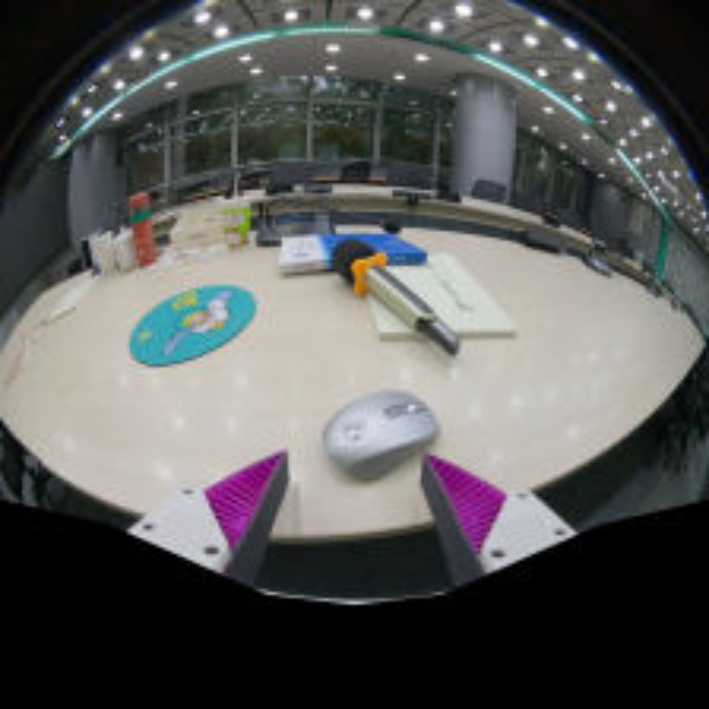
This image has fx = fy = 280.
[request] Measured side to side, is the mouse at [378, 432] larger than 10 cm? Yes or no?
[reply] no
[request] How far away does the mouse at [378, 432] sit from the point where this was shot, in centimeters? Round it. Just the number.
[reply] 20
